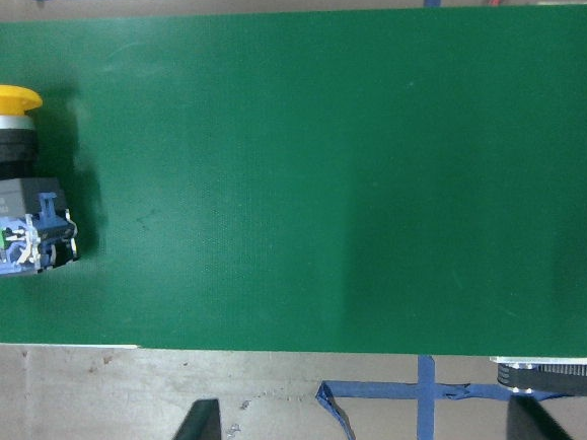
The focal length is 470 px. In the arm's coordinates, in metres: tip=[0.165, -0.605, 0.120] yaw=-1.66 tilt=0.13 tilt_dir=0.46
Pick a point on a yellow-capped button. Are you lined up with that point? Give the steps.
Yellow-capped button: at (16, 100)
Spot straight below the gripper: (361, 364)
Error right in the picture: about -0.144 m
Error up in the picture: about 0.119 m
Picture right, in the arm's axes = (cos(yaw), sin(yaw)) = (cos(-1.66), sin(-1.66)) = (-0.089, -0.996)
Picture up, in the arm's axes = (-sin(yaw), cos(yaw)) = (0.996, -0.089)
Move = error right * picture right + error up * picture up = -0.144 * (-0.089, -0.996) + 0.119 * (0.996, -0.089) = (0.131, 0.133) m
New position = tip + move = (0.165, -0.605) + (0.131, 0.133) = (0.296, -0.472) m
Length of the move = sqrt(0.131^2 + 0.133^2) = 0.187 m
Lined up (within 0.02 m)? 0.187 >= 0.02, so no
